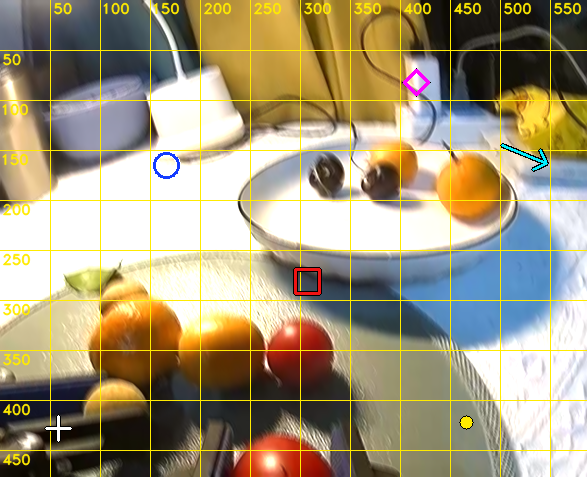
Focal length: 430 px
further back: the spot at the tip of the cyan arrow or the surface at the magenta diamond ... the surface at the magenta diamond
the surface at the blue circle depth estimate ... 44.3cm
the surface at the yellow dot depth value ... 14.6cm
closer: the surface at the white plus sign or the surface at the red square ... the surface at the white plus sign
